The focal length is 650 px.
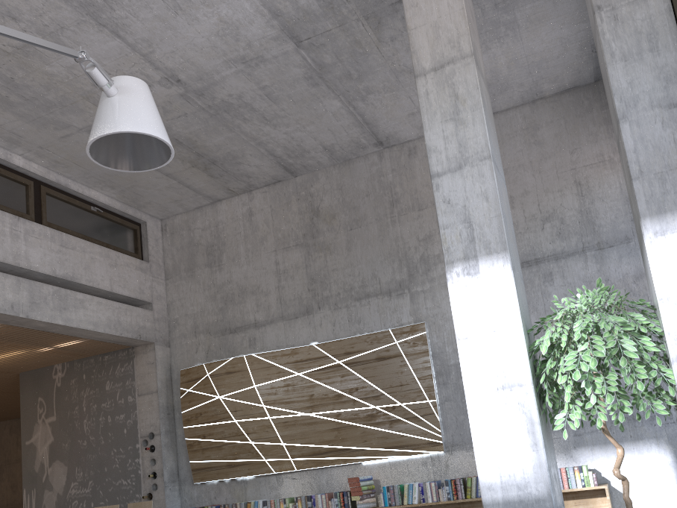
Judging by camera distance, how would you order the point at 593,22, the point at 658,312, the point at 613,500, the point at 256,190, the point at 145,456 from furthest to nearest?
the point at 256,190 → the point at 145,456 → the point at 613,500 → the point at 593,22 → the point at 658,312

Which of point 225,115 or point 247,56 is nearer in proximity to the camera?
point 247,56

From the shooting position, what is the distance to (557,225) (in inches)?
289

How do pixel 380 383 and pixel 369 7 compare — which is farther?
pixel 380 383

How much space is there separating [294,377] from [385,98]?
3.44 m

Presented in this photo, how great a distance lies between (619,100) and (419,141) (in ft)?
14.3

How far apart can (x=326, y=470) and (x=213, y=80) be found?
4543 millimetres

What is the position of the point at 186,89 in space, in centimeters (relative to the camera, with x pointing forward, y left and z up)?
(676, 151, 161)

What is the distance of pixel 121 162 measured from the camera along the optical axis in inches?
144

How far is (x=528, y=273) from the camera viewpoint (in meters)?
7.33

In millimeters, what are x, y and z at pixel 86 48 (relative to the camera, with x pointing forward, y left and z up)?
(6018, 2209, 1774)

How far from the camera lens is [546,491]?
3573 millimetres

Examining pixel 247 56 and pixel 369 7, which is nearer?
pixel 369 7

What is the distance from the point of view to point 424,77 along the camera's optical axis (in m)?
4.56

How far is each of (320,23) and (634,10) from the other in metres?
2.83

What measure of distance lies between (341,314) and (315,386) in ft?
3.14

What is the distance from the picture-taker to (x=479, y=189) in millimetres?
4198

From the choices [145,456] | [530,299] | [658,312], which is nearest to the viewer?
[658,312]

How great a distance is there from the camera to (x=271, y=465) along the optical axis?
7.87 meters

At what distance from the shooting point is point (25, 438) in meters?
9.33

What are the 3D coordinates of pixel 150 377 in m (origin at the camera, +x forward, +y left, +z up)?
(8.68, 2.53, -1.65)

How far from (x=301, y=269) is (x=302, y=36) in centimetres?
315

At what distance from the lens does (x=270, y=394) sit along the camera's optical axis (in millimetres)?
7994
